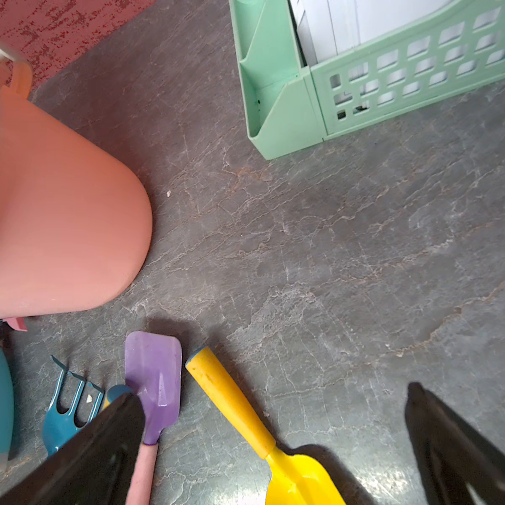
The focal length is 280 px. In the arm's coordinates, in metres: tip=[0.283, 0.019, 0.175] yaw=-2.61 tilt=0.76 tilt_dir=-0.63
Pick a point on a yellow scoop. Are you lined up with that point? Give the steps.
Yellow scoop: pixel (299, 482)
Spot straight below the gripper: (338, 351)
Offset right in the picture ~ -0.036 m
Offset up in the picture ~ -0.099 m
Picture right, in the arm's axes = (cos(yaw), sin(yaw)) = (cos(-2.61), sin(-2.61)) = (-0.862, -0.507)
Picture up, in the arm's axes = (-sin(yaw), cos(yaw)) = (0.507, -0.862)
Move = offset right * picture right + offset up * picture up = -0.036 * (-0.862, -0.507) + (-0.099) * (0.507, -0.862) = (-0.019, 0.104) m
New position = tip + move = (0.283, 0.019) + (-0.019, 0.104) = (0.264, 0.123) m
Distance to move = sqrt((-0.019)**2 + 0.104**2) = 0.106 m
Lined up (within 0.02 m)? 0.106 >= 0.02, so no
